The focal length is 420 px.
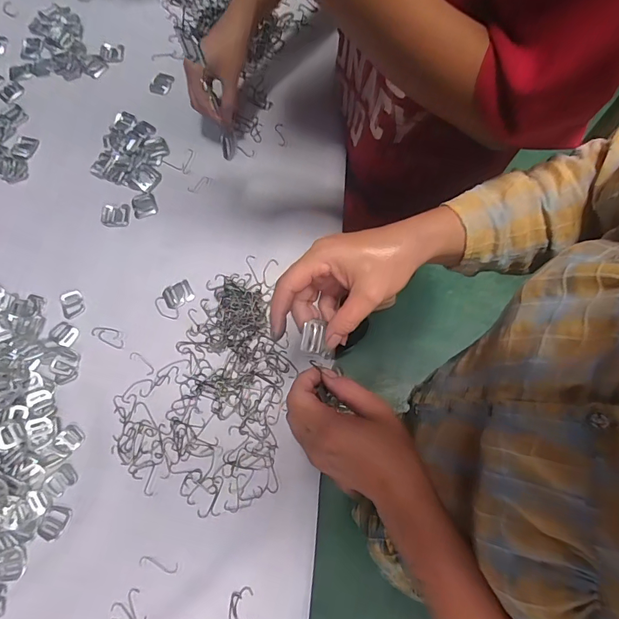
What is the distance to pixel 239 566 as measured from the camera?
0.418 meters

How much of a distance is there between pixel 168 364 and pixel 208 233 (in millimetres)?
176

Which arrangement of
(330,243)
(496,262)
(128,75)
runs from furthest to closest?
(128,75) > (496,262) > (330,243)

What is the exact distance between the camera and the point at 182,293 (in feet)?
1.700

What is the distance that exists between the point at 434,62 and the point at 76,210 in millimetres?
474

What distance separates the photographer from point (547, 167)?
343mm

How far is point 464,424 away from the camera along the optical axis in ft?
1.110

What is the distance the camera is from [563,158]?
343mm

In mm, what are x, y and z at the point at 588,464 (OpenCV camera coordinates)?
(148, 82, 220)

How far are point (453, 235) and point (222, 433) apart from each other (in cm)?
31.7

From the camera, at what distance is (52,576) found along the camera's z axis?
16.54 inches

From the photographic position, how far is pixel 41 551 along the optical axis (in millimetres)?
426

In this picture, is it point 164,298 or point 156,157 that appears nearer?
point 164,298

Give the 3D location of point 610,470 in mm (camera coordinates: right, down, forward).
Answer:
(153, 82, 210)

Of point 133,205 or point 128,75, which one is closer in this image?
point 133,205

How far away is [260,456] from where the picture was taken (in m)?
0.452

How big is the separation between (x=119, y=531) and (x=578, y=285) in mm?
476

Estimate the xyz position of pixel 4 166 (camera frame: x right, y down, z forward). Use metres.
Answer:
(-0.416, -0.194, 0.577)

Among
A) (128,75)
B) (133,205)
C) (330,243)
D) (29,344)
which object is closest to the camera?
(330,243)

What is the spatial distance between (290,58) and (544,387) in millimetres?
607

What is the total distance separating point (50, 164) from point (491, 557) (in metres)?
0.675

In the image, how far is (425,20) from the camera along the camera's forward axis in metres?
0.288

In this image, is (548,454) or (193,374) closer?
(548,454)
